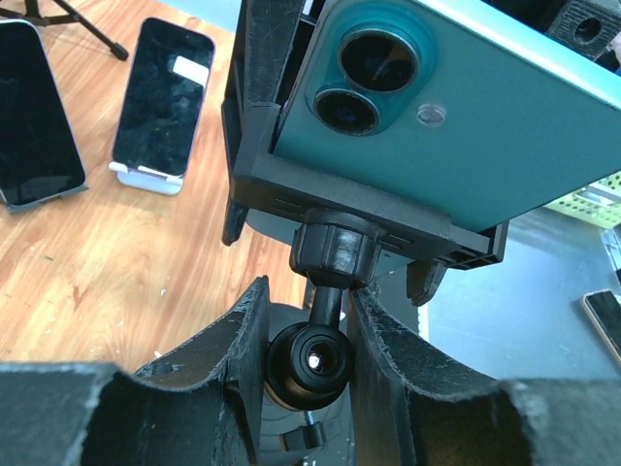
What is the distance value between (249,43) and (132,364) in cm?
30.2

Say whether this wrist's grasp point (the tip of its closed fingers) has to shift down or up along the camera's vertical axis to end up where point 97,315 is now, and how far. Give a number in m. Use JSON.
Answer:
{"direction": "down", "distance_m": 0.052}

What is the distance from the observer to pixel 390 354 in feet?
0.270

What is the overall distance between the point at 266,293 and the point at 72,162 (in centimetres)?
35.2

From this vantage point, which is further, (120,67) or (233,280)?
(120,67)

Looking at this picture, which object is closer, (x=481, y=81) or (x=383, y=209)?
(x=481, y=81)

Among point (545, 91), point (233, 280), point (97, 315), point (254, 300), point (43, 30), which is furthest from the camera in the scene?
point (43, 30)

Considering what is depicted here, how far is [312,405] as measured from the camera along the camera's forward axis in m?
0.119

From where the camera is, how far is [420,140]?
10.1 centimetres

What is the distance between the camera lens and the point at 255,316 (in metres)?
0.107

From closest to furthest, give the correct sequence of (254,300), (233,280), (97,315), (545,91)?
1. (545,91)
2. (254,300)
3. (97,315)
4. (233,280)

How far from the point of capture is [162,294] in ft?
1.294

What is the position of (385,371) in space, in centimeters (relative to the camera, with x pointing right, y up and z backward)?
(1.3, -2.4, -7.2)

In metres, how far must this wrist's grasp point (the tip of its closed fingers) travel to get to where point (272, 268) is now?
0.310

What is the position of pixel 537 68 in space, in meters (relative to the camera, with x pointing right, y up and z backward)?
(0.041, 0.030, -0.076)

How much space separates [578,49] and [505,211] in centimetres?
7.3

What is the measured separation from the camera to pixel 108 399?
0.033 meters

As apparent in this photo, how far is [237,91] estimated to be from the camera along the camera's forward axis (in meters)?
0.167

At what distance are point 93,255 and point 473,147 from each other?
0.382 m

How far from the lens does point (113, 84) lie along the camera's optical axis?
0.526m

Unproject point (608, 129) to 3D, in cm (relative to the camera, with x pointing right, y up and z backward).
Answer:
(5.9, 2.1, -8.2)

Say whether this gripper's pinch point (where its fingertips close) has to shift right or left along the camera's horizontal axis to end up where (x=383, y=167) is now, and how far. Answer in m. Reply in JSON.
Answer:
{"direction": "right", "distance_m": 0.020}

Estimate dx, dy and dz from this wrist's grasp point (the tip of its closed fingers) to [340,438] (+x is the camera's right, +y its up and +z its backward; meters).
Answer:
(0.027, -0.168, -0.229)

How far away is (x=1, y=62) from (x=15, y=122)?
0.047 metres

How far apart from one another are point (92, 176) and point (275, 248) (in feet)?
0.676

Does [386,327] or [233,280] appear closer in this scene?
[386,327]

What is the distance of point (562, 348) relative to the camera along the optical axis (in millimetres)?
549
